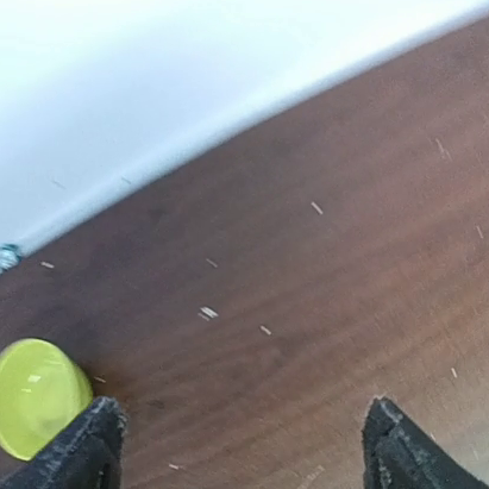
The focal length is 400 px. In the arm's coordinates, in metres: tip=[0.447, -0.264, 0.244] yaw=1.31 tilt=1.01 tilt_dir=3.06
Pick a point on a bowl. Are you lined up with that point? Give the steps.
Bowl: pixel (36, 395)
Where the gripper would land if it went straight down: (318, 432)
Offset right in the image ≈ -0.268 m
Offset up in the image ≈ 0.020 m
Image right, in the arm's axes = (cos(yaw), sin(yaw)) = (cos(1.31), sin(1.31)) = (0.258, 0.966)
Image up, in the arm's axes = (-sin(yaw), cos(yaw)) = (-0.966, 0.258)
Move = offset right · image right + offset up · image up = -0.268 · (0.258, 0.966) + 0.020 · (-0.966, 0.258) = (-0.088, -0.254) m
Goal = tip + move = (0.447, -0.264) + (-0.088, -0.254) = (0.359, -0.518) m
Distance to move = √((-0.088)² + (-0.254)²) = 0.269 m
Lined up (within 0.02 m)? 0.269 ≥ 0.02, so no
